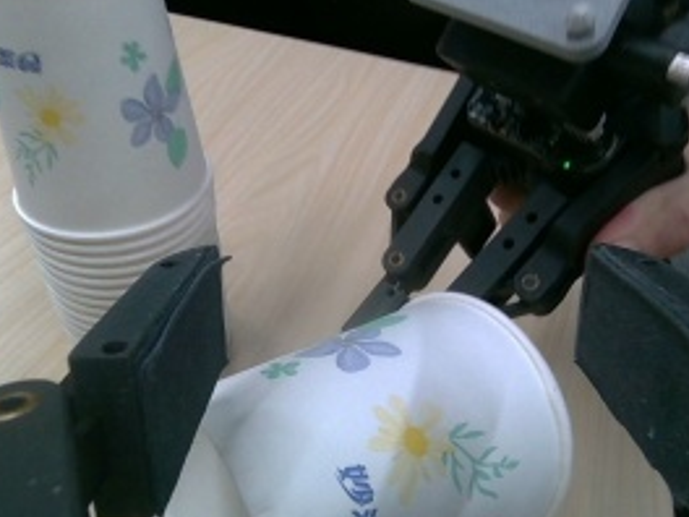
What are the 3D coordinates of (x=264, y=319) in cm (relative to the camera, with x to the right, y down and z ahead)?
(-4.2, 3.2, 30.3)

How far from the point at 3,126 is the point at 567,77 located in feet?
0.55

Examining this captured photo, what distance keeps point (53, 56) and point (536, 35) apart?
0.425ft

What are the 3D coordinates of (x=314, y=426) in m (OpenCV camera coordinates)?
(-0.006, 0.032, 0.110)

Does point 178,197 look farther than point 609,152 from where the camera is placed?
Yes

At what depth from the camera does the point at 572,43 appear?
11.2cm

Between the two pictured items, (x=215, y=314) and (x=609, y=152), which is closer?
(x=215, y=314)

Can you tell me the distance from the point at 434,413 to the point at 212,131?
0.36 m

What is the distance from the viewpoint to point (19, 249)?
1.080 ft

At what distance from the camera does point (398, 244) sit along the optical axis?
0.617ft

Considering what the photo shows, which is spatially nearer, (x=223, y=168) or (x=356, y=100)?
(x=223, y=168)

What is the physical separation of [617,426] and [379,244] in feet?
0.54

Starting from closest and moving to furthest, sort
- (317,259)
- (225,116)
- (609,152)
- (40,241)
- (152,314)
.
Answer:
(152,314) → (609,152) → (40,241) → (317,259) → (225,116)

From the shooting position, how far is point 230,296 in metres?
0.31

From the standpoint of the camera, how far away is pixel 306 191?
38.8cm

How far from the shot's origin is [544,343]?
0.30 m

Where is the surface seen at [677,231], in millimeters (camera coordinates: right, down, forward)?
(93, -8, 157)

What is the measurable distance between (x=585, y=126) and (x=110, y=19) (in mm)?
136

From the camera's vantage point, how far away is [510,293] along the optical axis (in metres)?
0.17

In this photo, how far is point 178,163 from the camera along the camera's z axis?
198 millimetres

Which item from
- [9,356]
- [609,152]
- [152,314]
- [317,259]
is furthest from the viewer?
[317,259]

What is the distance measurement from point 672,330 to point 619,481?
0.697 ft

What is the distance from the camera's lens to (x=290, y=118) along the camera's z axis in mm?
460
